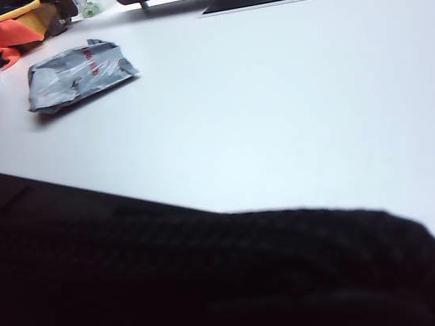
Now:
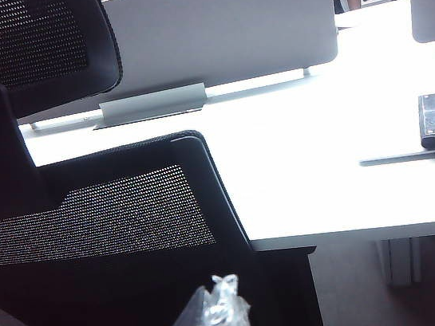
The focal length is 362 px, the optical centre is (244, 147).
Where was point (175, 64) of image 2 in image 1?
out of view
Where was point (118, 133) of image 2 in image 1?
[232, 19]
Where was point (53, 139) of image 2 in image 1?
[160, 23]
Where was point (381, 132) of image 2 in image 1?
out of view
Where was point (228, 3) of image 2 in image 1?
out of view
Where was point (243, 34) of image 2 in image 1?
out of view
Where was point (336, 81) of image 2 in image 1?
out of view
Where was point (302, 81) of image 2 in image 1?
out of view
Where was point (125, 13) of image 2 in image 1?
out of view
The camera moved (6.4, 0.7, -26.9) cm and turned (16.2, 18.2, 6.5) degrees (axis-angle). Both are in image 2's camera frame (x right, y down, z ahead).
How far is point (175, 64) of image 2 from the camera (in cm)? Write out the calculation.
Match in image 1: out of view, so can't triangulate
Depth ≈ 115.7 cm
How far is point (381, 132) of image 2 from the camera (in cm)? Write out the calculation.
Match in image 1: out of view, so can't triangulate
Depth ≈ 72.9 cm
